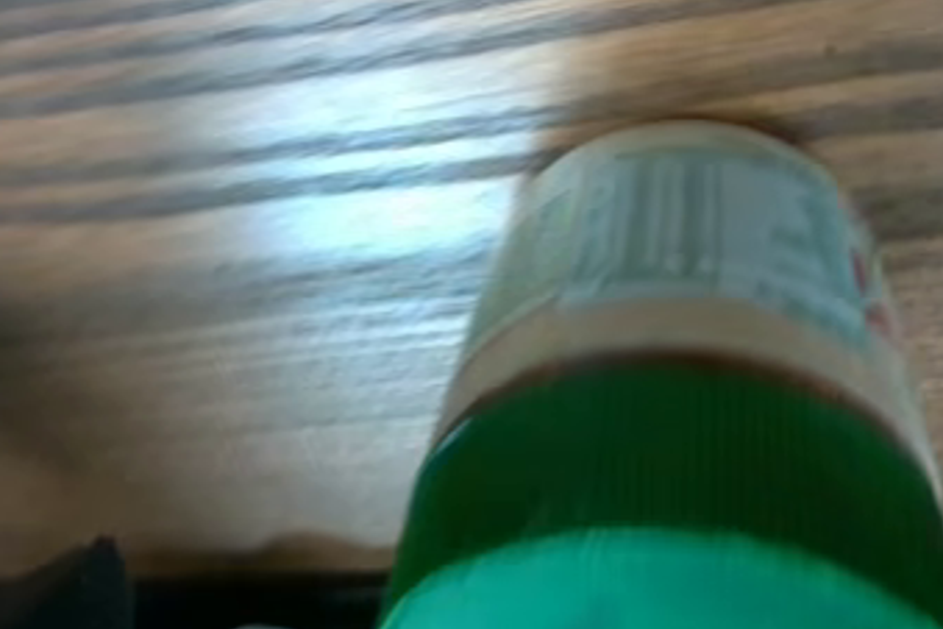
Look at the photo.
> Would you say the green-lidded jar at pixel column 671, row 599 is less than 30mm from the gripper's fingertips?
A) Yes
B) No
A
